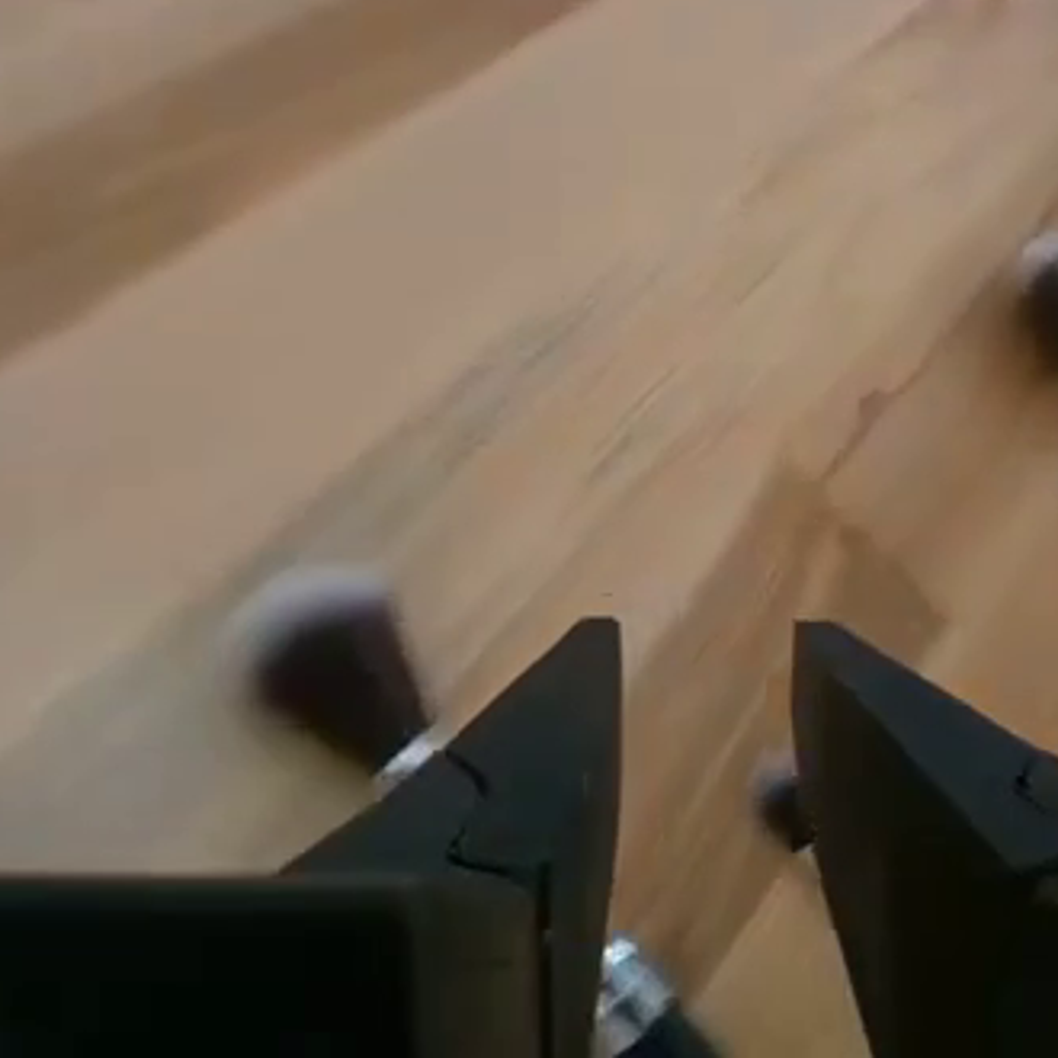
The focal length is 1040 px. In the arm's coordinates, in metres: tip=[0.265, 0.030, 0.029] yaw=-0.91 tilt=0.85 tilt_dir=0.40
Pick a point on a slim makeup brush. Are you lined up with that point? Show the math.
Slim makeup brush: at (315, 626)
Spot straight below the gripper: (598, 765)
Gap right in the picture: about -0.042 m
Gap up in the picture: about 0.016 m
Picture right, in the arm's axes = (cos(yaw), sin(yaw)) = (cos(-0.91), sin(-0.91)) = (0.614, -0.790)
Picture up, in the arm's axes = (-sin(yaw), cos(yaw)) = (0.790, 0.614)
Move = gap right * picture right + gap up * picture up = -0.042 * (0.614, -0.790) + 0.016 * (0.790, 0.614) = (-0.013, 0.043) m
Target = tip + move = (0.265, 0.030) + (-0.013, 0.043) = (0.252, 0.073) m
Distance to move = sqrt((-0.013)^2 + 0.043^2) = 0.045 m
Lined up (within 0.02 m)? 0.045 >= 0.02, so no
